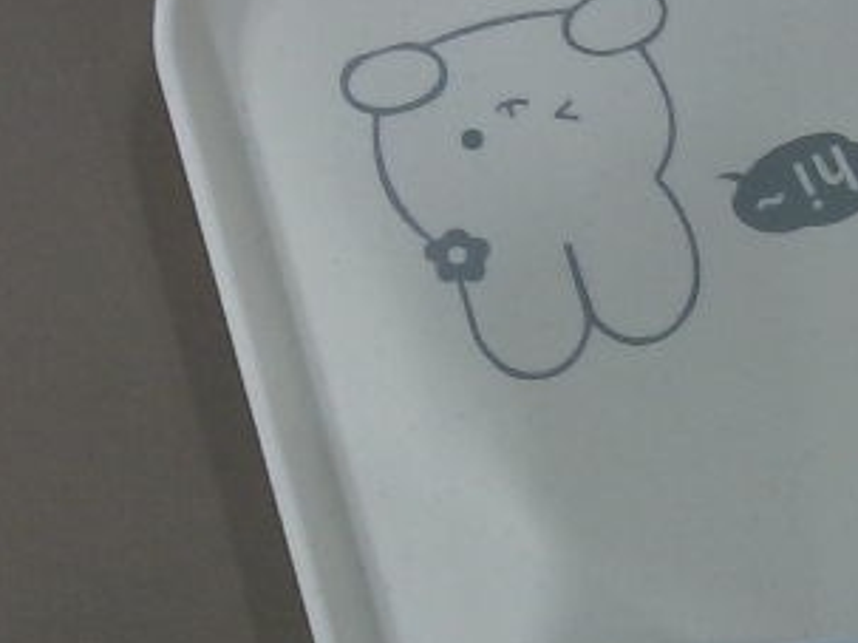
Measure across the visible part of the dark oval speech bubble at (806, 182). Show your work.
Physical size ≈ 1.6 cm
Opposite edges: (793, 140), (820, 223)
Size in the image = √((820 − 793)² + (223 − 140)²) = 87 px
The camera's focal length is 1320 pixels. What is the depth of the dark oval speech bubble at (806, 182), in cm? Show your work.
Depth = focal length × physical size ÷ size in the image = 1320 × 1.6 ÷ 87 = 24.3 cm
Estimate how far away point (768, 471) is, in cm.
22.2
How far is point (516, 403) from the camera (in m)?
0.221
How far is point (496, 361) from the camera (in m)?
0.222
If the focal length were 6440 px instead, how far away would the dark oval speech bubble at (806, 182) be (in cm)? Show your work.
Depth = focal length × physical size ÷ size in the image = 6440 × 1.6 ÷ 87 = 118.4 cm
